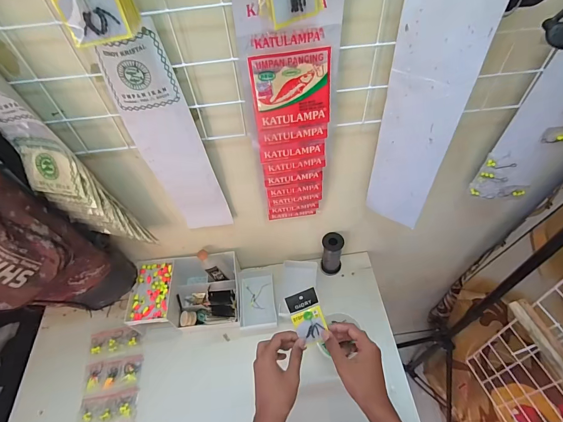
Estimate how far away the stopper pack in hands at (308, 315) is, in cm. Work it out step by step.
Edges: (301, 291), (320, 342)
Actual size ≈ 8.7 cm
Size in the image = √((320 - 301)² + (342 - 291)²) = 54 px
Focal length ≈ 320 px
Distance from the camera = focal length · actual size / size in the image = 320 · 8.7 / 54 = 51.6 cm
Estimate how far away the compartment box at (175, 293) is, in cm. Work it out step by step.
Edges: (128, 298), (237, 288)
Actual size ≈ 24.9 cm
Size in the image = √((237 - 128)² + (298 - 288)²) = 109 px
Distance from the camera = focal length · actual size / size in the image = 320 · 24.9 / 109 = 73.1 cm
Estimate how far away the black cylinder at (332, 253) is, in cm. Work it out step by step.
Edges: (333, 231), (331, 274)
Actual size ≈ 10.2 cm
Size in the image = √((333 - 331)² + (274 - 231)²) = 43 px
Distance from the camera = focal length · actual size / size in the image = 320 · 10.2 / 43 = 75.9 cm
